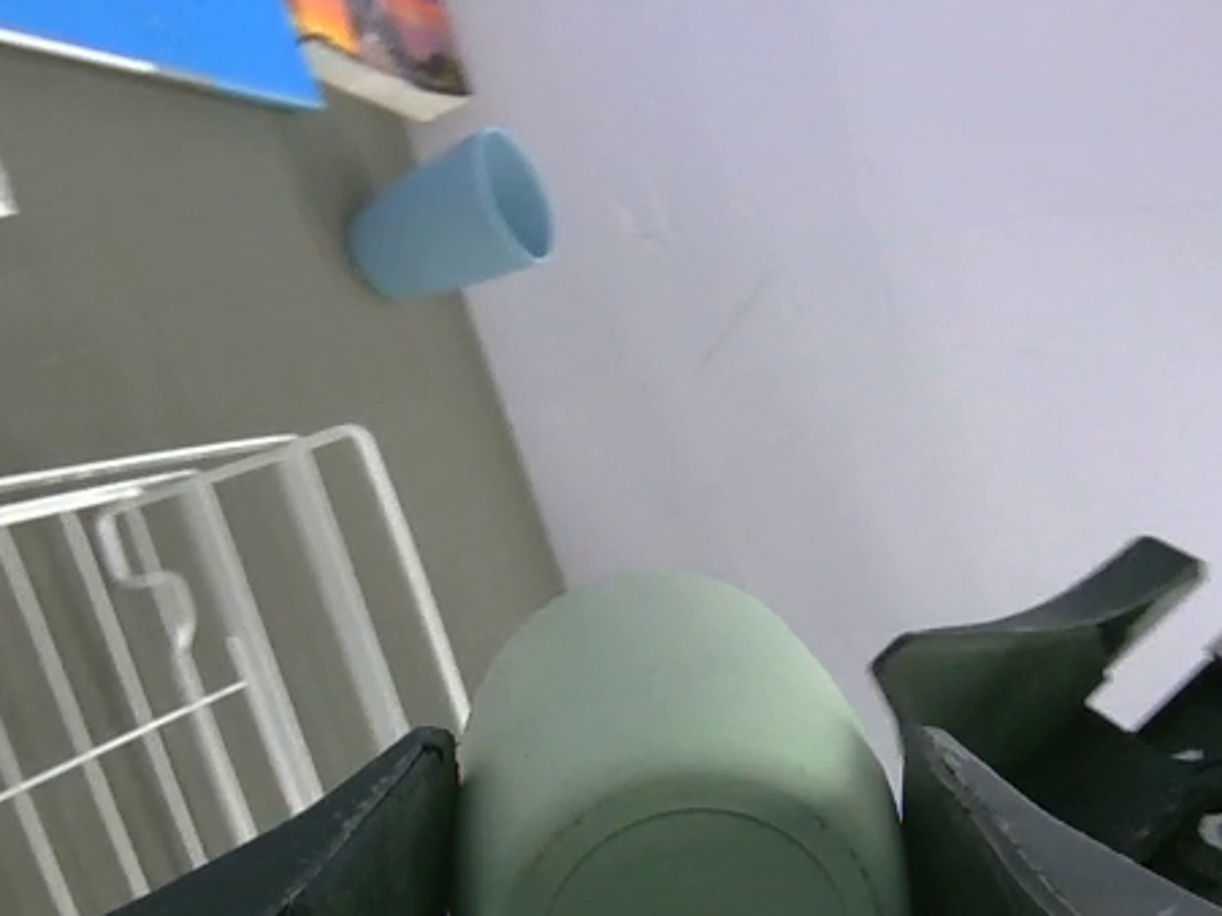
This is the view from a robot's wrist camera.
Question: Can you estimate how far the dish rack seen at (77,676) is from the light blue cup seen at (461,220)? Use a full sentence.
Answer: The segment joining the light blue cup seen at (461,220) and the dish rack seen at (77,676) has a length of 0.322 m.

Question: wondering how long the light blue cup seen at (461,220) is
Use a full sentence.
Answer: Based on the photo, the length of the light blue cup seen at (461,220) is estimated at 0.117 m.

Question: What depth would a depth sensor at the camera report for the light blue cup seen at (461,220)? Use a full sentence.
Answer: The light blue cup seen at (461,220) is at a depth of 0.586 m.

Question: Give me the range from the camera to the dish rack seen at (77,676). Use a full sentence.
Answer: The distance from the camera to the dish rack seen at (77,676) is 0.408 m.

